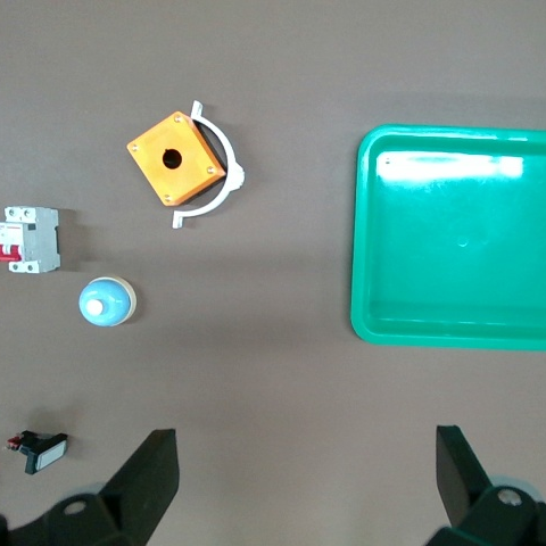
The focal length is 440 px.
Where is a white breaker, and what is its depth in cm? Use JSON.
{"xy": [23, 239], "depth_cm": 48.8}
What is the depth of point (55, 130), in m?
0.529
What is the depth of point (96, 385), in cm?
58.7
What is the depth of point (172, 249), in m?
0.552
